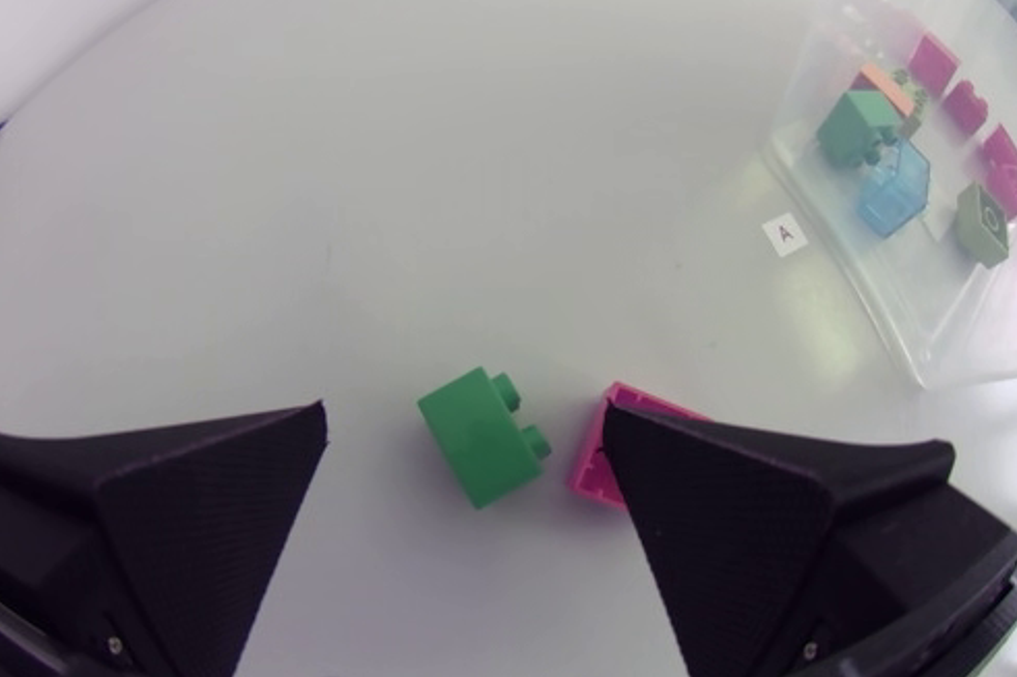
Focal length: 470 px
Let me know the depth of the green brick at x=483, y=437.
12 centimetres
